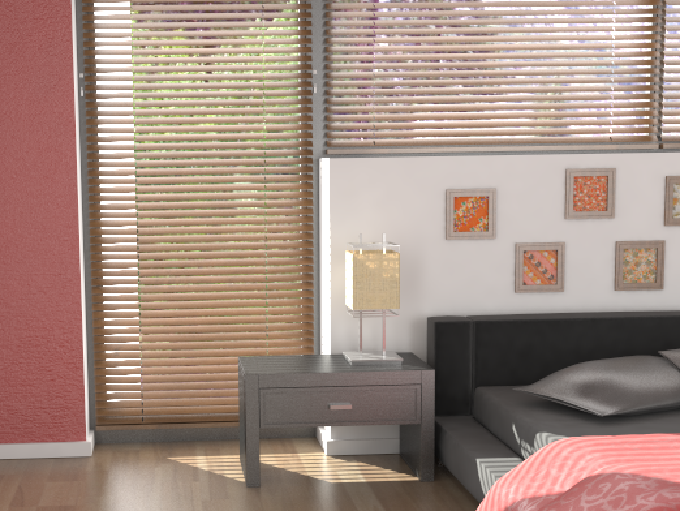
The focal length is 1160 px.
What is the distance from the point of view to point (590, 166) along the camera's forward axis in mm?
4776

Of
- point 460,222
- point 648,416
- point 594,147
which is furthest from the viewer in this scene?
point 594,147

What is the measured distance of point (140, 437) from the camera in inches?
193

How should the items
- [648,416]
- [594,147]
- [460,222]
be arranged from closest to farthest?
[648,416] → [460,222] → [594,147]

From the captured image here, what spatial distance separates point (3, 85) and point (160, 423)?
1547 millimetres

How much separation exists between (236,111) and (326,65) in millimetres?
418

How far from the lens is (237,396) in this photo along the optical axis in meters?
4.97

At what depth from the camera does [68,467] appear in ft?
14.7

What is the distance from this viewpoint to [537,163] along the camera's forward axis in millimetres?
4739

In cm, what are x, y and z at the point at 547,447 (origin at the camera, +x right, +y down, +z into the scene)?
(63, 59, 360)

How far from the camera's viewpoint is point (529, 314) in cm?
465

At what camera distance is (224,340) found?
4946mm

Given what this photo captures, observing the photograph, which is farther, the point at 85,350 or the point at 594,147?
the point at 594,147

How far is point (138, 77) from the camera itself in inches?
187

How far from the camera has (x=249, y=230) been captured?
4.86 meters

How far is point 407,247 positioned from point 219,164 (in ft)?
2.79

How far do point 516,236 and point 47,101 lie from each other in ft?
6.40

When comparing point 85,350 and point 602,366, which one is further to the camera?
point 85,350

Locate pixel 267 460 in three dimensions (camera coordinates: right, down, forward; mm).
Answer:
(-289, 824, 4602)

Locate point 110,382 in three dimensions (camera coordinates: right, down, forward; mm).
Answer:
(-973, 537, 4814)

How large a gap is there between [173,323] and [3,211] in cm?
85

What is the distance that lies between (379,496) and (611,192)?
1595 millimetres
